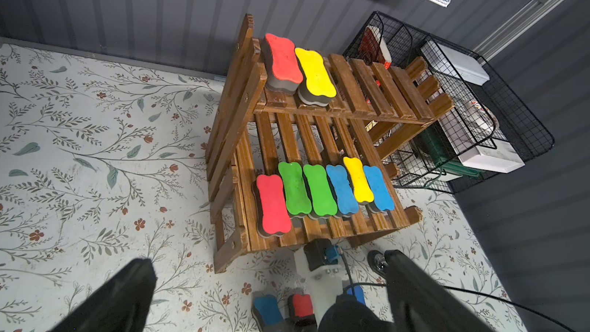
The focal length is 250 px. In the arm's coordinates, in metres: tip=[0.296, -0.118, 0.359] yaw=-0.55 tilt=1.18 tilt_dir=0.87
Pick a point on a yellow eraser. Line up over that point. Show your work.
Yellow eraser: at (353, 165)
Where the gripper would land: (185, 326)
Gap right in the picture ≈ 0.206 m
Gap up in the picture ≈ 0.185 m
Picture right, in the arm's axes = (cos(yaw), sin(yaw)) = (cos(-0.55), sin(-0.55)) = (0.853, -0.523)
Picture up, in the arm's axes = (-sin(yaw), cos(yaw)) = (0.523, 0.853)
Move = gap right × picture right + gap up × picture up = 0.206 × (0.853, -0.523) + 0.185 × (0.523, 0.853) = (0.272, 0.050) m
New position = tip + move = (0.296, -0.118) + (0.272, 0.050) = (0.568, -0.068) m
Length of the move = √(0.272² + 0.050²) = 0.277 m
Already lined up (within 0.02 m)? 0.277 ≥ 0.02, so no
